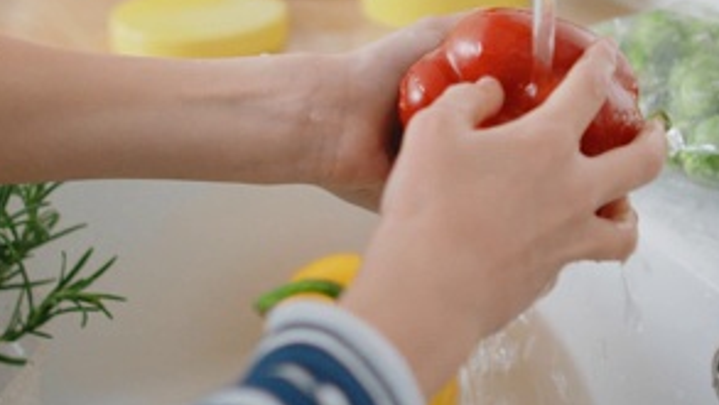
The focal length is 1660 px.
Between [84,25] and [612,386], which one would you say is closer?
[612,386]

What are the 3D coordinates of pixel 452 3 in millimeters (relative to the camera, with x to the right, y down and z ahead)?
(65, -139, 1160)

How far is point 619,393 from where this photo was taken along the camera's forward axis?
89 centimetres

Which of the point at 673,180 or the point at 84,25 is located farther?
the point at 84,25

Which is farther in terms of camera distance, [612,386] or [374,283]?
[612,386]

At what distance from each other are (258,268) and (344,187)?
10.9 inches

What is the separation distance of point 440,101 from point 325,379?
0.15m

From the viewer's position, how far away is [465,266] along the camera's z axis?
1.70 ft

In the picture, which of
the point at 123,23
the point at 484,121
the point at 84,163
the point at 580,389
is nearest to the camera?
the point at 484,121

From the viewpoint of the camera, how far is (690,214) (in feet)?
2.80

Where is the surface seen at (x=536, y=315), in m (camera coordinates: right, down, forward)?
(0.10, 0.06, 0.94)

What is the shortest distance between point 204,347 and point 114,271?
77mm

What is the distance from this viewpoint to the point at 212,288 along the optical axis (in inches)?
41.7

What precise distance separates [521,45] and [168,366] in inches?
17.1

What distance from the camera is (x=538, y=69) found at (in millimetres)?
676

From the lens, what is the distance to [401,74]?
0.78m

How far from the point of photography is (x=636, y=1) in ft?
3.80

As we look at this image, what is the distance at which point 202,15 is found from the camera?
114 centimetres

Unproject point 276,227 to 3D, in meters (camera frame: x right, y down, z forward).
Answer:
(-0.05, 0.02, 1.05)

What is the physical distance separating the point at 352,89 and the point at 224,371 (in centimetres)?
32

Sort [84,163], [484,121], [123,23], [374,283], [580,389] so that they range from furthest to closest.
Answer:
[123,23] → [580,389] → [84,163] → [484,121] → [374,283]

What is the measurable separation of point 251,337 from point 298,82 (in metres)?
0.33

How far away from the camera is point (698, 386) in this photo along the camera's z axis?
83 centimetres
